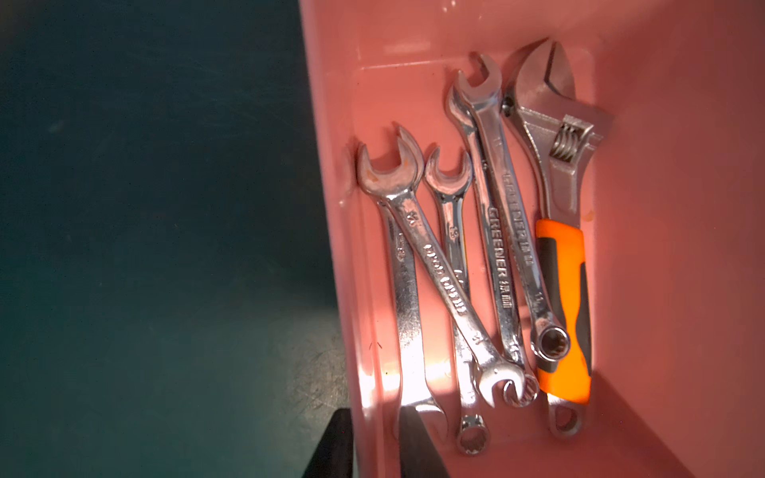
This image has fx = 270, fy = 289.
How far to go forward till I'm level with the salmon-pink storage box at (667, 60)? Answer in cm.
Around 6.8 cm.
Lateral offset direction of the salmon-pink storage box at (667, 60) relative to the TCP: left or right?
Right.
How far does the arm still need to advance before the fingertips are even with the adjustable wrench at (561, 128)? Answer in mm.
Around 79 mm.
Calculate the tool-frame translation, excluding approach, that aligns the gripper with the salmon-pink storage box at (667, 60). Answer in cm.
Right: 11.9 cm; up: 10.2 cm.
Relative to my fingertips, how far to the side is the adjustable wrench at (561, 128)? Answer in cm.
Right: 8.9 cm.
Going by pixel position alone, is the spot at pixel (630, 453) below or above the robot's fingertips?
Below.
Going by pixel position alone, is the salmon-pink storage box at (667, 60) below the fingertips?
No.
